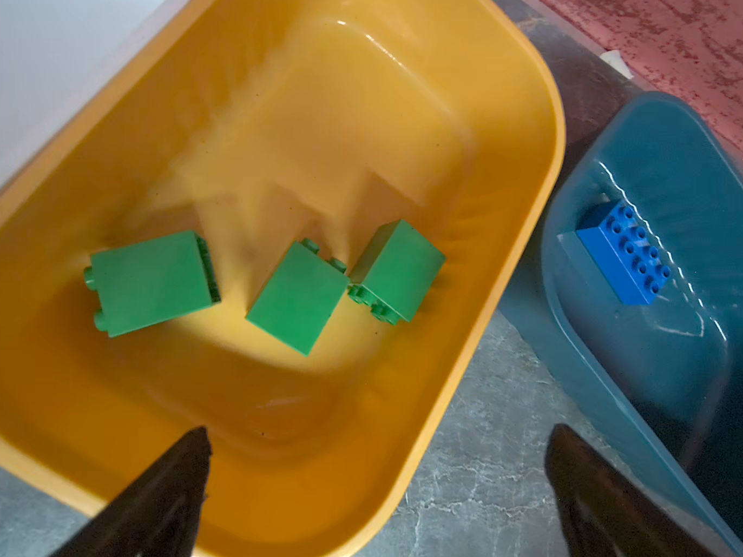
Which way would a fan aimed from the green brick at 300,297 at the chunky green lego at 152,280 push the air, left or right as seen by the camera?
left
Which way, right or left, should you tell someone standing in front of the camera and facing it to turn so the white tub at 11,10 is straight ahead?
right
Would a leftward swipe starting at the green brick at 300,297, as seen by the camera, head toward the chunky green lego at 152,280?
yes
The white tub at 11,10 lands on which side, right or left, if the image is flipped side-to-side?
right
